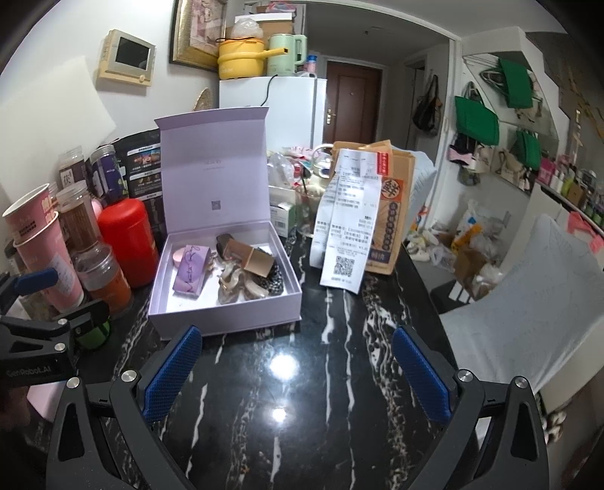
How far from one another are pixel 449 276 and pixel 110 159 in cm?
203.4

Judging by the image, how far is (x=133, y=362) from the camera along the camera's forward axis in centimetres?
25.3

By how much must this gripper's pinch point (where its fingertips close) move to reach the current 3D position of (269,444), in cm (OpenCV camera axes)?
(-3.2, 17.2, 6.6)

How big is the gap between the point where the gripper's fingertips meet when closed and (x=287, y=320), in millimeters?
220

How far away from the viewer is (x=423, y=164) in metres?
0.559

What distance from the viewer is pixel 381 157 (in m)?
0.335

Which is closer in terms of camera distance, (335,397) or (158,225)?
(335,397)

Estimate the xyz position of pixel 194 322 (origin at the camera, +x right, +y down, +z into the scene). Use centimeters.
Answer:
(-14.2, 8.9, 29.0)

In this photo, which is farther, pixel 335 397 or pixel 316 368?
pixel 316 368

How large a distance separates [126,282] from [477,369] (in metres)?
0.904

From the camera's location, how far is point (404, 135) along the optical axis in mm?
2602

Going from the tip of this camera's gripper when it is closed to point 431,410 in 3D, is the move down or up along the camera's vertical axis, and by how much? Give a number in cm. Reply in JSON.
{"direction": "down", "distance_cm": 2.1}

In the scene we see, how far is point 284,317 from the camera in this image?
335 millimetres

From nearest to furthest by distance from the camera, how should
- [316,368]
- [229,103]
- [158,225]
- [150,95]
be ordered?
[316,368], [158,225], [150,95], [229,103]

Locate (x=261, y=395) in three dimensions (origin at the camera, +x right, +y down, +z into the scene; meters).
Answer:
(-0.044, 0.169, 0.247)

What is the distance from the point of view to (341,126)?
335.2 centimetres

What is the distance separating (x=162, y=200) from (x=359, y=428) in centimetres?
51.5

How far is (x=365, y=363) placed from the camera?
0.289 metres

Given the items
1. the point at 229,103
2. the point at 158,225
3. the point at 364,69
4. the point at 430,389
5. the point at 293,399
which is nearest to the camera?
the point at 430,389

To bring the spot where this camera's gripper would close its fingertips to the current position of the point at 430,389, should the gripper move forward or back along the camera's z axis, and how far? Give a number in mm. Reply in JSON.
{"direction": "back", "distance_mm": 62}

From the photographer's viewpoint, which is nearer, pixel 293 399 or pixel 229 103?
pixel 293 399

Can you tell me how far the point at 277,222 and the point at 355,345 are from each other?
0.325 m

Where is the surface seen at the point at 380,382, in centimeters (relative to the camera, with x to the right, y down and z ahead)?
(11.0, 16.6, 26.3)

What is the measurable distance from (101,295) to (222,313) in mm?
214

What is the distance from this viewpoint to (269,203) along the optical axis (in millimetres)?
522

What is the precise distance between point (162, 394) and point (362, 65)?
412.9 cm

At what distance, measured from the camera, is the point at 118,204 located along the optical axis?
32.5 cm
